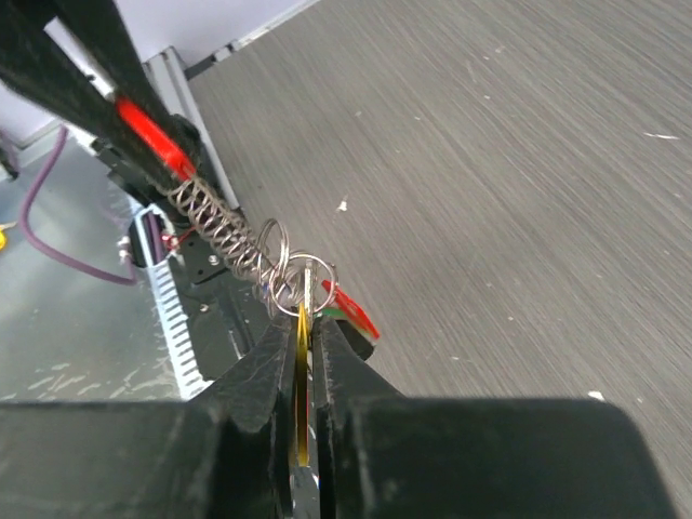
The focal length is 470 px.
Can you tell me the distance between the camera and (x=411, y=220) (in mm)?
463

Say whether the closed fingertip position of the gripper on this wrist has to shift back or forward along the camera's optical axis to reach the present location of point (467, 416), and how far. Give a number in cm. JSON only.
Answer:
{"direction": "back", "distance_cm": 11.5}

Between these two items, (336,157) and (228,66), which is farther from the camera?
(228,66)

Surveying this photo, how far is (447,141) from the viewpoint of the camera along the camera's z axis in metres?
0.49

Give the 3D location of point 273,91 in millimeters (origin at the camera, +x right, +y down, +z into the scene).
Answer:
(-94, -215, 595)

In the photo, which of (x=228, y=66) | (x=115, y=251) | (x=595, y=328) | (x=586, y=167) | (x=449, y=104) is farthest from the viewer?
(x=228, y=66)

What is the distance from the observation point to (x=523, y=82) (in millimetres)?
495

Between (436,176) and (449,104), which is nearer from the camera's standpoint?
(436,176)

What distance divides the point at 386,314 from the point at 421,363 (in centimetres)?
5.5

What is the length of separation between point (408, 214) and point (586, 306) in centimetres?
17.5

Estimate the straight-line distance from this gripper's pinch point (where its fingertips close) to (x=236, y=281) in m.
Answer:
0.35

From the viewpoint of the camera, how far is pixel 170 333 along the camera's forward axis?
0.48 metres

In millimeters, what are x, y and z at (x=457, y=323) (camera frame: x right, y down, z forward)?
(95, 55, 408)

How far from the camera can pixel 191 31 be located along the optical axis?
68.1 cm

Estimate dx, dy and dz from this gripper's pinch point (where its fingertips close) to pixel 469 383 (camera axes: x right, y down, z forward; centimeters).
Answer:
(11.3, 8.1, 23.6)

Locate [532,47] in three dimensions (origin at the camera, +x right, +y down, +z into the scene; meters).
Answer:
(0.197, -0.226, 0.510)

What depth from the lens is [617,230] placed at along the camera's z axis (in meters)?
0.41

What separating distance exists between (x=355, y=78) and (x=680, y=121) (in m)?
0.33

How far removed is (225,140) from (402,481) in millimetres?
595

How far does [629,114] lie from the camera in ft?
1.47

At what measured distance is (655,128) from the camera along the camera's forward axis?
436 millimetres

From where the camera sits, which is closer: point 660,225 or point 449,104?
point 660,225

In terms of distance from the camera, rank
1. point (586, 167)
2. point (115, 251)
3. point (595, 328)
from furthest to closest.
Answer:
point (115, 251), point (586, 167), point (595, 328)

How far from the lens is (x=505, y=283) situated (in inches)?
16.20

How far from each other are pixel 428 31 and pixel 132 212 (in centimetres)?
42.1

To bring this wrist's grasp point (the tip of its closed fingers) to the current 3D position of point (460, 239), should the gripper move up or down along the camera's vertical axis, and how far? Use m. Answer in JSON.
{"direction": "up", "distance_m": 0.038}

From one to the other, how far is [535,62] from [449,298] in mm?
276
